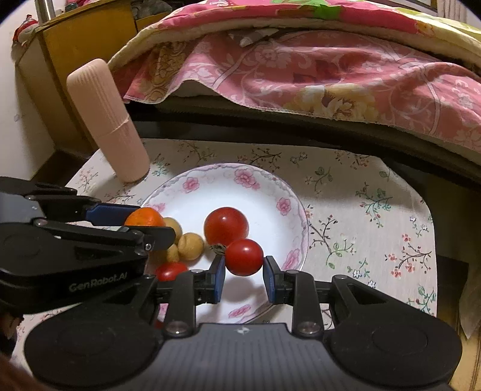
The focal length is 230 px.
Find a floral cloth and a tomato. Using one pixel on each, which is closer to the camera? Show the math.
Floral cloth: at (371, 231), depth ≈ 21.0 cm
Tomato: at (244, 255), depth ≈ 13.5 cm
Comparison: 13.5 < 21.0
Answer: tomato
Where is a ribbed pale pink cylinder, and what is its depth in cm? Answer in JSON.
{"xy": [92, 90], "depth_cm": 18.8}
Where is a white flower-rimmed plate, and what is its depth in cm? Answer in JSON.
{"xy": [274, 212], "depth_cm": 22.9}
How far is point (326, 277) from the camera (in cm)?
19.3
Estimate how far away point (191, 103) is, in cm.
29.5
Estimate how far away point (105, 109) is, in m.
0.21
